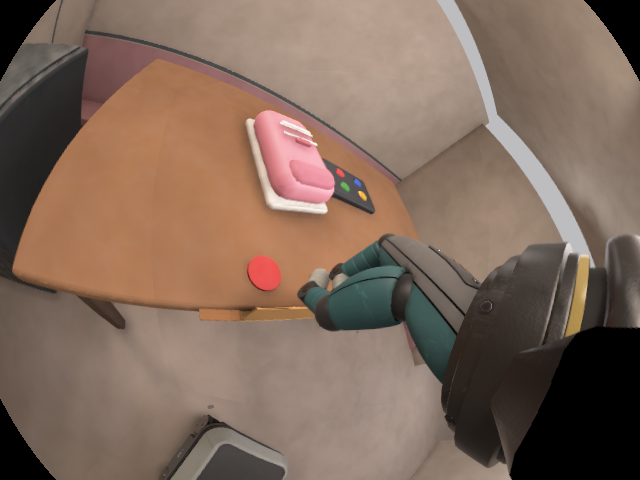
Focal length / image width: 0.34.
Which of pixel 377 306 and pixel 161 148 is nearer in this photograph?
pixel 377 306

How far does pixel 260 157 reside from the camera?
436mm

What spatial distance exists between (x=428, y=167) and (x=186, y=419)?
290.8cm

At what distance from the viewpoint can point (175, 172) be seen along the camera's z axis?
0.296m

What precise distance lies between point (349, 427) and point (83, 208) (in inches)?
65.35

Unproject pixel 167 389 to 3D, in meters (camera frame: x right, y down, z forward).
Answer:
(-0.654, 0.641, 0.598)

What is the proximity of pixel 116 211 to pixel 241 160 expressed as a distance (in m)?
0.281

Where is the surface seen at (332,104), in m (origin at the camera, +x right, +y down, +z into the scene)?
(0.095, -1.031, 1.413)

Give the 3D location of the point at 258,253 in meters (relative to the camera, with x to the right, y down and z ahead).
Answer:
(-0.102, 0.022, 0.347)

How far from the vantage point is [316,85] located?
1.246 metres

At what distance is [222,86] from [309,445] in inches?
67.41

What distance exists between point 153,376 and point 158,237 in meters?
0.836

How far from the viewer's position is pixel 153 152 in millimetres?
276

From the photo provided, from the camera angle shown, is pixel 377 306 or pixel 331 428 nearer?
pixel 377 306

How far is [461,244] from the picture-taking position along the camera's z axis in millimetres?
1785

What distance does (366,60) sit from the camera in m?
1.101

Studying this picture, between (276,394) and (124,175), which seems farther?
(276,394)

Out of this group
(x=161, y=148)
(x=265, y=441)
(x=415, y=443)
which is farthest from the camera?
(x=415, y=443)

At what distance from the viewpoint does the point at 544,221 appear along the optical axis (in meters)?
1.156

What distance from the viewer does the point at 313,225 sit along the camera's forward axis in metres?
0.483

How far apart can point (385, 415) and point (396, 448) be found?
0.412m

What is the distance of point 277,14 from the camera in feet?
2.398

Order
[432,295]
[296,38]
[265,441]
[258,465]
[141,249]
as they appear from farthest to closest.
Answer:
1. [296,38]
2. [265,441]
3. [258,465]
4. [141,249]
5. [432,295]
